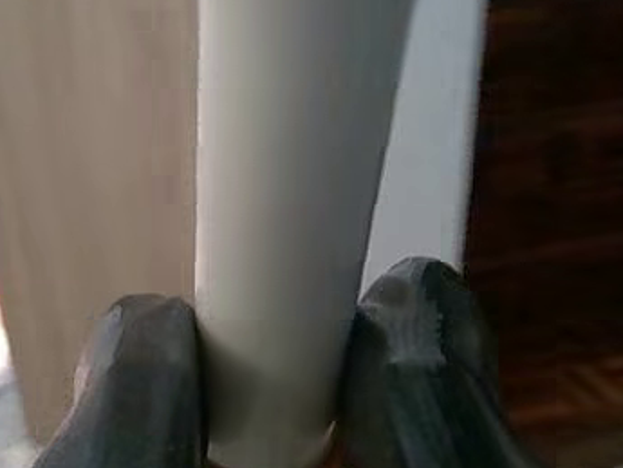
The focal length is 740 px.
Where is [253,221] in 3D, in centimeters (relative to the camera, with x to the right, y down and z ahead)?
(-0.6, -0.1, 7.8)

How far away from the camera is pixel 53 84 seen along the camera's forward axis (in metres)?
1.04

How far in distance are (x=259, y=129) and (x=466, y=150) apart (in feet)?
2.59

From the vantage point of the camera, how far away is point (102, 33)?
40.75 inches

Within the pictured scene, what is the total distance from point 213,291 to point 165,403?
1.8 cm

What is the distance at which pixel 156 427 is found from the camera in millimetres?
66

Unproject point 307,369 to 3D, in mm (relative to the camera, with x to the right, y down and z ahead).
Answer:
(-1, 16, 89)

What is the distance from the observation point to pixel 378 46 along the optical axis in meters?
0.07

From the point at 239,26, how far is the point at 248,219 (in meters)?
0.02

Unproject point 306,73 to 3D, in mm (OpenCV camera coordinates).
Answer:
(-1, -15, 69)

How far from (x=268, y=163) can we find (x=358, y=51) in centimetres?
1.4

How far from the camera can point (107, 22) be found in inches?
40.65

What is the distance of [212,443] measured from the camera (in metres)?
0.10

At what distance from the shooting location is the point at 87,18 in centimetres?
102.2

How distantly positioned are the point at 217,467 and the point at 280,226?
3.8cm

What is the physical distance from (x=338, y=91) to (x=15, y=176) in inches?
42.97

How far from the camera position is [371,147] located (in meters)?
0.08

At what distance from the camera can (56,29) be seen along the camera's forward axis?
101.3 centimetres
